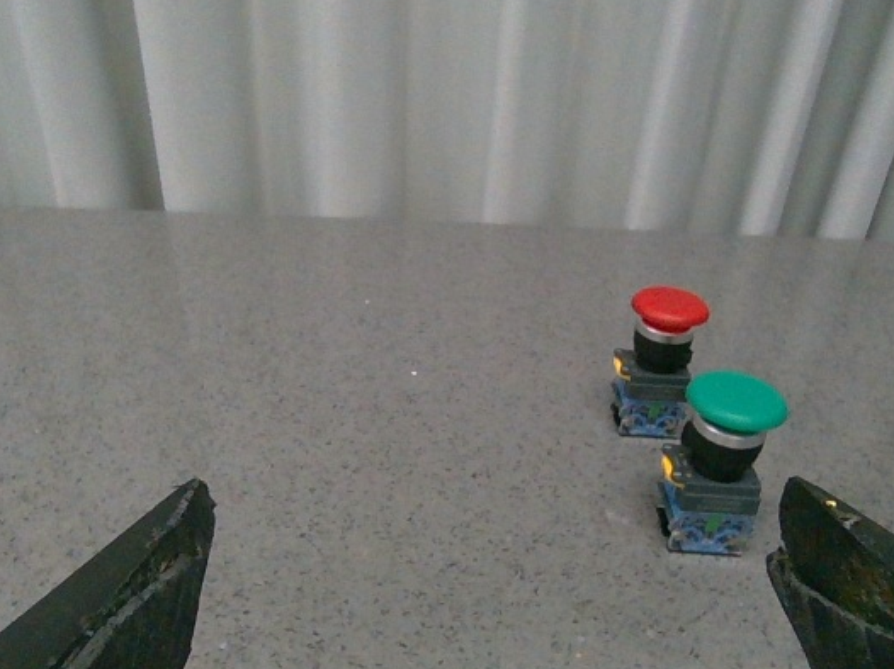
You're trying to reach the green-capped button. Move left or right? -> right
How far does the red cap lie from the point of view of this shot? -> 338 mm
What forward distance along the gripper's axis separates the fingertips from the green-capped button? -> 142 mm
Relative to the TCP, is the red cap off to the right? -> yes
